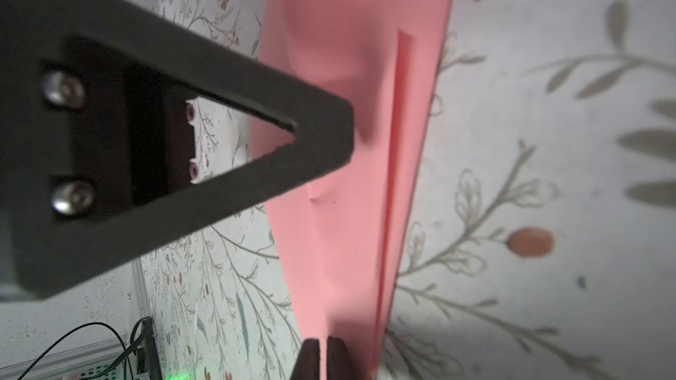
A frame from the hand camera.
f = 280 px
Centering the claw on the paper at (343, 211) means moving it 7 millimeters right and 40 millimeters up.
Ignoring sideways offset, the paper at (343, 211) is ahead of the fingertips along the approach axis by 21 millimeters.
